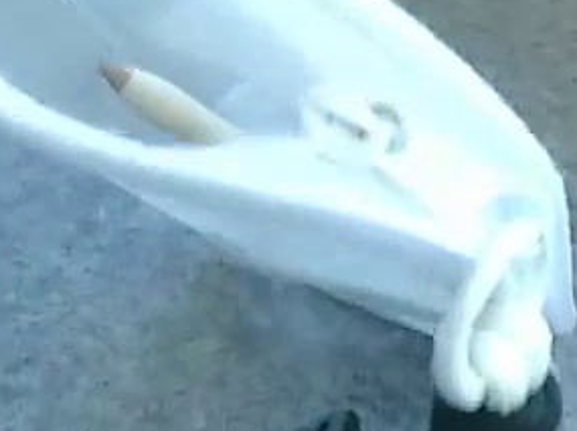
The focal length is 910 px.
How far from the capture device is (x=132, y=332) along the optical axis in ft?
1.002

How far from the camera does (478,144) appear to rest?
109 mm

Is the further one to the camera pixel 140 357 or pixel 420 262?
pixel 140 357

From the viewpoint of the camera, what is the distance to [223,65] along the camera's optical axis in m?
0.127

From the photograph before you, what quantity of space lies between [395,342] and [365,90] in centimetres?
19.2

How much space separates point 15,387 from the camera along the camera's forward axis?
290mm

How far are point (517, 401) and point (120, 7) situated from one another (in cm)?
7.9

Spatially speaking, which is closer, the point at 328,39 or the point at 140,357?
the point at 328,39

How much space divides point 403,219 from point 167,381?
0.197 m

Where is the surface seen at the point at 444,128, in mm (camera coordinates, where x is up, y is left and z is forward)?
(11, -19, 109)

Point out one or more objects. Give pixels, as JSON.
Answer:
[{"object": "pencil", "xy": [169, 102]}, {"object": "pouch", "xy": [219, 122]}]

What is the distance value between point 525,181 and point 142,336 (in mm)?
214

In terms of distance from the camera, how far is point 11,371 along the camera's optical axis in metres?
0.295

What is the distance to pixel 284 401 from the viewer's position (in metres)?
0.278

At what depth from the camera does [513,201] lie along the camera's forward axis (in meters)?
0.106

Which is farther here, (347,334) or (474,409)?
(347,334)

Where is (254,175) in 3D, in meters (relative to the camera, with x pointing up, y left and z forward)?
(0.005, 0.004, 0.107)

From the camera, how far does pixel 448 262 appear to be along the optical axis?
103 mm
